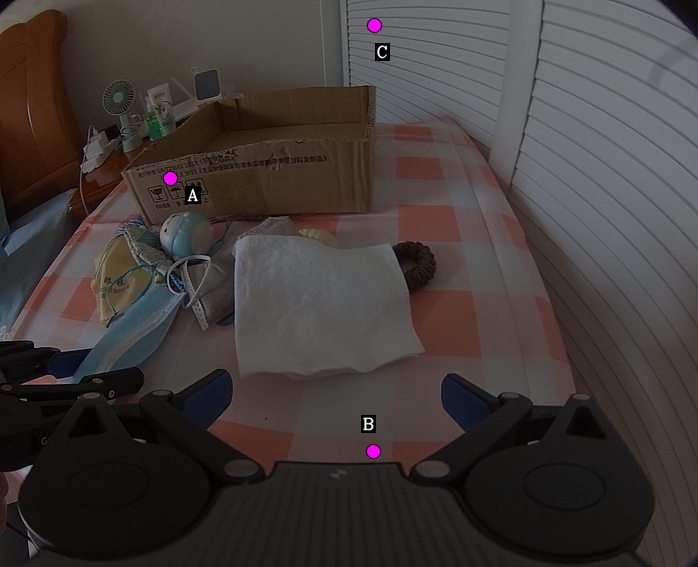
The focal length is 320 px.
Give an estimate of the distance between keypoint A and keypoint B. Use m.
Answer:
The real-world distance between keypoint A and keypoint B is approximately 0.292 m.
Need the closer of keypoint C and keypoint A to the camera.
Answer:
Comparing keypoint C with keypoint A, the nearer to the camera is keypoint A.
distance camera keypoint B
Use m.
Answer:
From the look of it, keypoint B is 0.164 m from the camera.
